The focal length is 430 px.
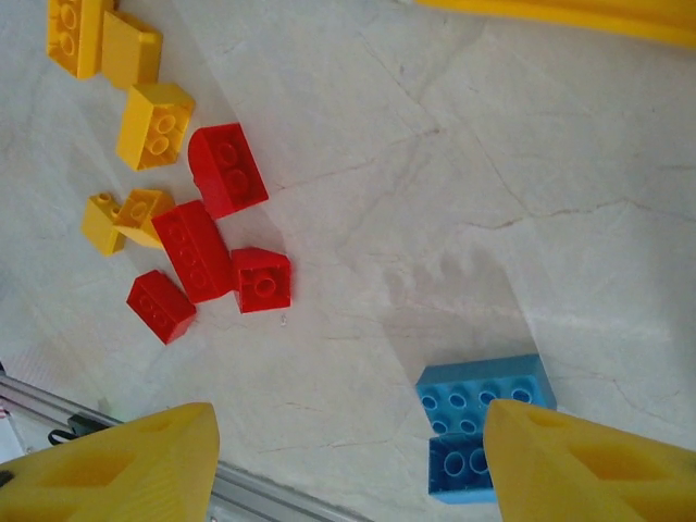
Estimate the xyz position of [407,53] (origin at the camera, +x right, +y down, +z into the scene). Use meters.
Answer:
(0.029, -0.094, 0.191)

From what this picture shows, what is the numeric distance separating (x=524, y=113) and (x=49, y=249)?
42.9 cm

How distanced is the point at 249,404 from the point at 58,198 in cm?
24.4

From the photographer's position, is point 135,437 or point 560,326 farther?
point 560,326

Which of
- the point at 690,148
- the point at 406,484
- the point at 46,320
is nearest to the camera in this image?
the point at 690,148

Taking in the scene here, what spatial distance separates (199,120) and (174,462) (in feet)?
0.765

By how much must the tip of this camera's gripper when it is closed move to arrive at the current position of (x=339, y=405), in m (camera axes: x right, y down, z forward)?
(-0.004, 0.063, 0.200)

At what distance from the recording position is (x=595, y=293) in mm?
189

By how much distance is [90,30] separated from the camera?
253 millimetres

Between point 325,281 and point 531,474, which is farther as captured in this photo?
point 325,281

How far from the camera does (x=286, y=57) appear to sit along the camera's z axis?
0.719ft

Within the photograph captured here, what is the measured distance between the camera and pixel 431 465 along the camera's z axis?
0.793 ft

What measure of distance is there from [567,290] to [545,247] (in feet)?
0.075

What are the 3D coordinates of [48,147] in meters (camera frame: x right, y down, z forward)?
(-0.242, -0.095, 0.348)

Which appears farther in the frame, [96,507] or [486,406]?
[486,406]

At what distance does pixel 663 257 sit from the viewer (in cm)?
17.2

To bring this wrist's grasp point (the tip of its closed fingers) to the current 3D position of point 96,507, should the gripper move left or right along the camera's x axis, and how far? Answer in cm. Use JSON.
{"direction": "left", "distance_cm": 3.3}

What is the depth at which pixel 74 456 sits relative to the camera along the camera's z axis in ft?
0.226

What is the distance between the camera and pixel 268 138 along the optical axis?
243mm

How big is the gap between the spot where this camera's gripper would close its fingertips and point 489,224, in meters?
0.138

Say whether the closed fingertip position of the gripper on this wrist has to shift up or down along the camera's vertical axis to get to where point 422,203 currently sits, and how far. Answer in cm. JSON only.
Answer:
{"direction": "up", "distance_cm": 6.4}

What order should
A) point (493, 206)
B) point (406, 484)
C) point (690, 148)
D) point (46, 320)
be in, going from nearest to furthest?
point (690, 148) < point (493, 206) < point (406, 484) < point (46, 320)

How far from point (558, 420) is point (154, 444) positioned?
0.234 ft

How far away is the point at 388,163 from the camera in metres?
0.214

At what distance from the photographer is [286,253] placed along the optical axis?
10.51 inches

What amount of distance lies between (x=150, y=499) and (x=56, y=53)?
310mm

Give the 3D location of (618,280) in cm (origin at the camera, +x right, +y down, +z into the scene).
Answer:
(11.9, 0.8, 18.3)
